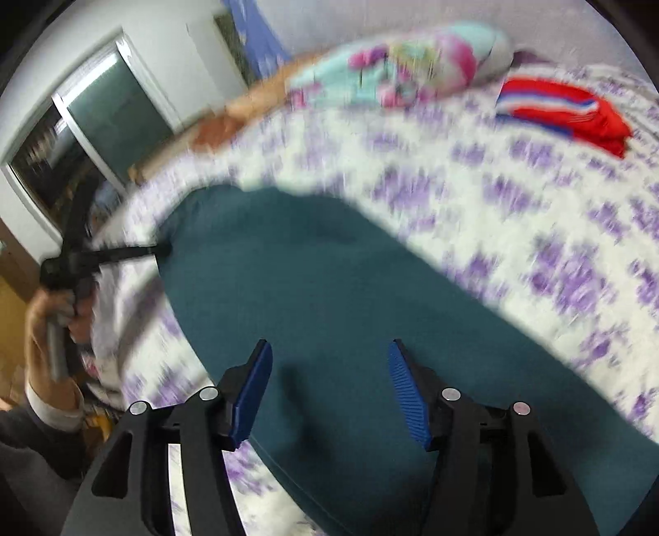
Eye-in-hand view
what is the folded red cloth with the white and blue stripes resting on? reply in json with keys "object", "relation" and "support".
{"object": "red striped cloth", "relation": "on", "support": "bed"}

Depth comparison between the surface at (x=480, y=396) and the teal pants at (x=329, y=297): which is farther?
The teal pants at (x=329, y=297)

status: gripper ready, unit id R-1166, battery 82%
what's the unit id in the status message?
R-1166

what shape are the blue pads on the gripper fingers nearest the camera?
they're roughly rectangular strips with ridges.

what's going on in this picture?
two black grippers, one of them hand-held, are around a dark teal piece of fabric on a bed with a floral sheet.

